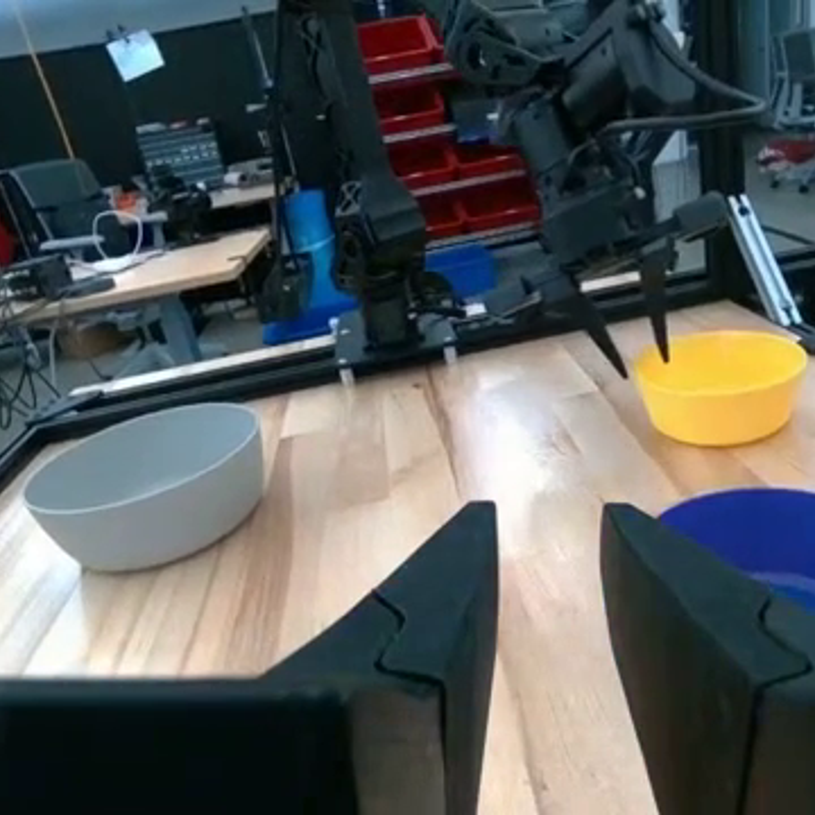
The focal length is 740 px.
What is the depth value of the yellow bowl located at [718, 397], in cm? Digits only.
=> 48.1
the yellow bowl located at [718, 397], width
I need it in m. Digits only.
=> 0.103
